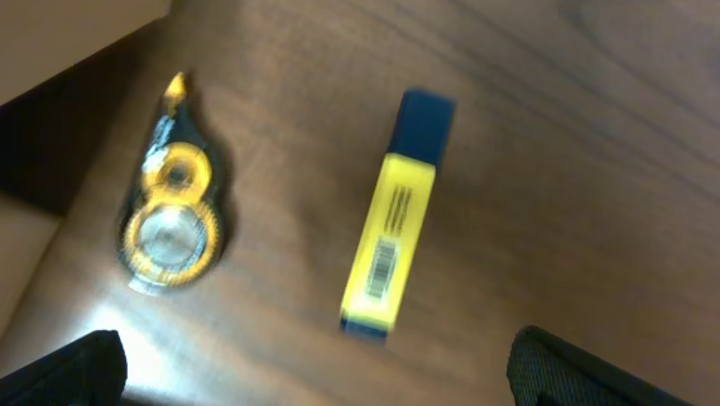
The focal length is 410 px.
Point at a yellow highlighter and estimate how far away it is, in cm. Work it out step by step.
Pixel: (389, 237)
Edges: (362, 335), (431, 93)
Span in pixels = √((431 − 362)² + (335 − 93)²) = 252 px
Real span ≈ 11.7 cm
Distance from the camera = focal length × real span / span in pixels = 410 × 11.7 / 252 = 19.0 cm
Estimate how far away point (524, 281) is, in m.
0.21
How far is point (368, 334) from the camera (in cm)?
18.5
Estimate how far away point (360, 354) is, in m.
0.20
